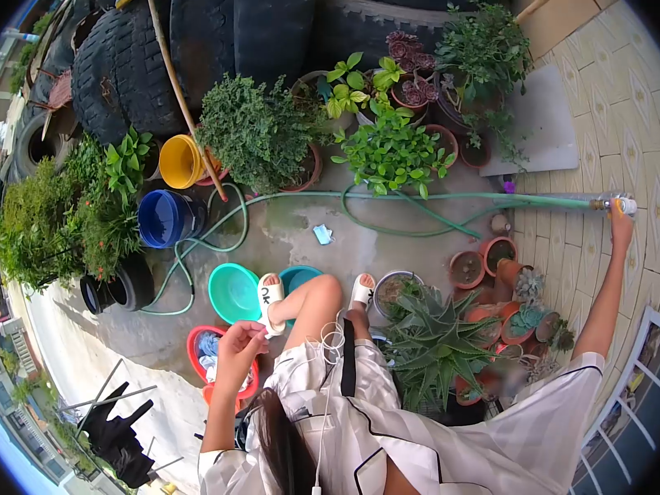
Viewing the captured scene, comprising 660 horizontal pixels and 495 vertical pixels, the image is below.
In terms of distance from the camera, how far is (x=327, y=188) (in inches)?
50.05

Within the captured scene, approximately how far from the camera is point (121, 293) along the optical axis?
4.787 ft

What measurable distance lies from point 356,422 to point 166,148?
131.4 centimetres

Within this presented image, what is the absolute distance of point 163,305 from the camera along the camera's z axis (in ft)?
5.53

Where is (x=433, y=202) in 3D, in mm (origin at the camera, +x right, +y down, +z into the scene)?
(498, -216, 1132)

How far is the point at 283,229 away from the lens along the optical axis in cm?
136.5

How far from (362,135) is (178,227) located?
102.3cm

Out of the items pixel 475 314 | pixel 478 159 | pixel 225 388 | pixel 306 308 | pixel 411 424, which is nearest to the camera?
pixel 411 424

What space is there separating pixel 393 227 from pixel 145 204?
137.7 centimetres

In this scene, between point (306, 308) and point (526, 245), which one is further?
point (526, 245)

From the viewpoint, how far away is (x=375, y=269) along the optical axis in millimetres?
1253

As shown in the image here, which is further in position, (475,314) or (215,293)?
(215,293)

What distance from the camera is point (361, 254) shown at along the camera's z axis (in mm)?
1260

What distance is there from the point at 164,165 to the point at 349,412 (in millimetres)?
1292

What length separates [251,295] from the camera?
1.42m

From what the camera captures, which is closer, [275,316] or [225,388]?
[225,388]

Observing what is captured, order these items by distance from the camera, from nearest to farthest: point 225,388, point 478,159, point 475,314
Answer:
1. point 225,388
2. point 475,314
3. point 478,159

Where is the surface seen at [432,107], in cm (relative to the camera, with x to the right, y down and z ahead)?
(50.9, -68.8, 104.0)

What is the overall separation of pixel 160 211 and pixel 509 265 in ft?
8.44

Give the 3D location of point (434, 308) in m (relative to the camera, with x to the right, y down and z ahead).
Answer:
(0.330, 0.193, 0.738)

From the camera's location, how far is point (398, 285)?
1081mm

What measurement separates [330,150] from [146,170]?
103.1 centimetres

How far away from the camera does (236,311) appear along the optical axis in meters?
1.49
